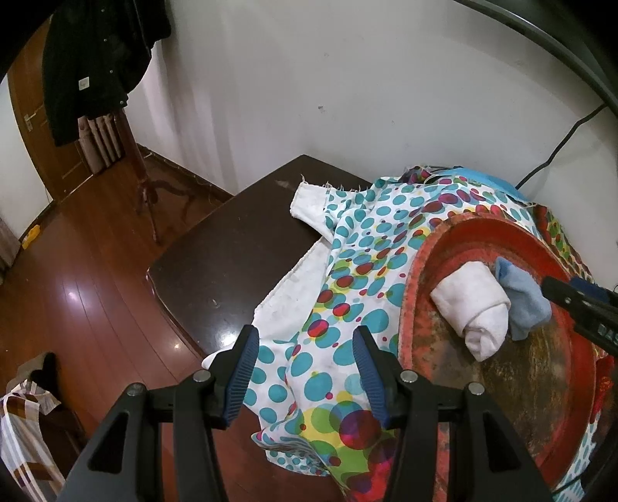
Q: Work out how much farther pixel (206,272) lies from the camera than pixel (467,351) does. Use mm. Roughly is fine.
A: 208 millimetres
Q: Work out how much farther pixel (279,223) lies from the camera than pixel (359,276) does. Use mm. Roughly is fine.
A: 174 millimetres
Q: Work out how much farther pixel (185,88) lies from the camera than pixel (387,368) does. Use mm. Roughly is fine.
A: 597 millimetres
Q: What distance separates pixel (183,285) from the camera (mm)? Roughly is fine.
A: 352 millimetres
Q: Now find how far pixel (387,368) is from pixel (183,285). Use mm. Roughly is fine.
A: 358 millimetres
Q: Now find how far pixel (206,272) is from pixel (359,276). Use mm. Roughly is fine.
A: 248 millimetres
Q: how far apart pixel (279,223) and pixel (467,351)
Use mm. Roughly is fine.
A: 366 millimetres
